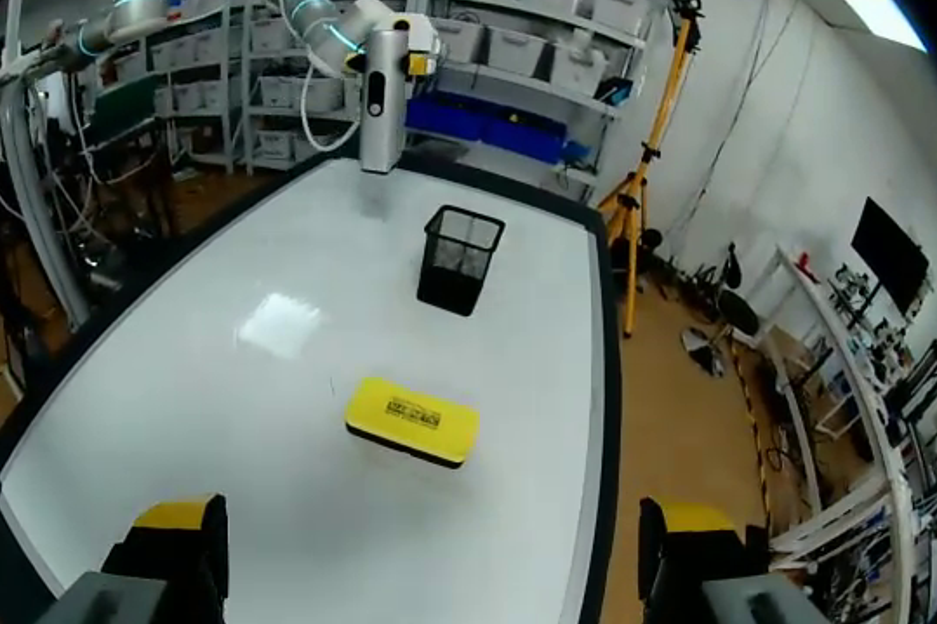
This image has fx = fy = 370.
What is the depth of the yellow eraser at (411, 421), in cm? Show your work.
Actual size ≈ 11.0 cm
Opposite edges: (349, 401), (473, 442)
Size in the image = √((473 − 349)² + (442 − 401)²) = 131 px
Depth = focal length × actual size / size in the image = 370 × 11.0 / 131 = 31.1 cm
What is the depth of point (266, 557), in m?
0.22
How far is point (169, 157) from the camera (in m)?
2.11
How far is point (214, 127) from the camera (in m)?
2.16
